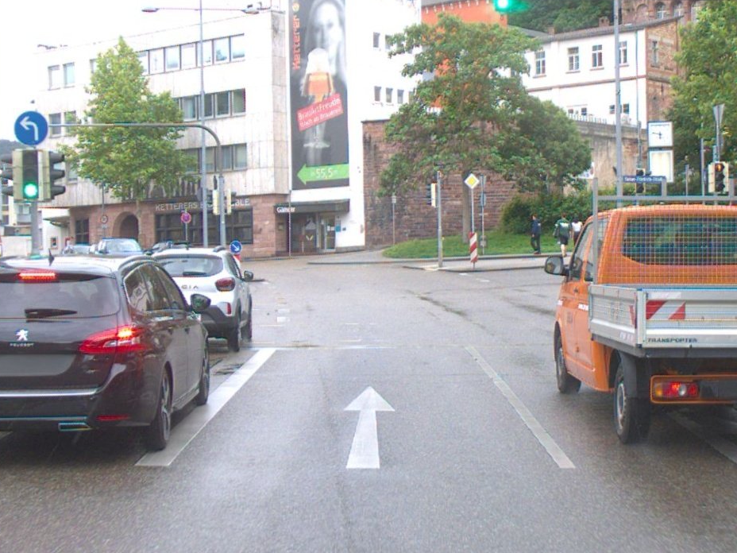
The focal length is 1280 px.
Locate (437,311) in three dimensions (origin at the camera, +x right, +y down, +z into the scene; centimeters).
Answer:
(152, 72, 2835)

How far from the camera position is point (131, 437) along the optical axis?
9375mm

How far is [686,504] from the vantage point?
8.07 m

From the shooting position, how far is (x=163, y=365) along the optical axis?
10003mm

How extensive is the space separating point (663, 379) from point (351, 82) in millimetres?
69397

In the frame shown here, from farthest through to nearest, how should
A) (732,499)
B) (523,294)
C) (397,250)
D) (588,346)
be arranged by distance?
(397,250), (523,294), (588,346), (732,499)

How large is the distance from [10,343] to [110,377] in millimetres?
710

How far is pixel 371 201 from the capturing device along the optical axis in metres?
76.8

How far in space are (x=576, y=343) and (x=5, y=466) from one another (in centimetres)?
611

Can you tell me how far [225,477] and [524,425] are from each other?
3277 millimetres

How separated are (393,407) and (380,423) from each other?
1.04m

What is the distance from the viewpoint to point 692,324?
901cm

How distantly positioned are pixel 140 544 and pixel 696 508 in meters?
3.58

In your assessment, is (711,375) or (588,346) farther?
(588,346)

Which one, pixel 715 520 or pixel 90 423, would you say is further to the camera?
pixel 90 423

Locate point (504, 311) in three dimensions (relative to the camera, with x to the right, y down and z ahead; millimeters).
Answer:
(2943, 708, 27642)

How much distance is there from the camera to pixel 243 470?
30.1ft

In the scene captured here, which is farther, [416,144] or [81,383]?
[416,144]

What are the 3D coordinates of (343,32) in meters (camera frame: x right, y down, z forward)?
(-1.49, -14.18, 78.11)

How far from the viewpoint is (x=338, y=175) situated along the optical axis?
259 ft

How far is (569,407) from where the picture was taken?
41.8ft

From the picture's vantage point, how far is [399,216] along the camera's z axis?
250ft

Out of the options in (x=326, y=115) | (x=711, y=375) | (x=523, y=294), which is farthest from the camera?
(x=326, y=115)
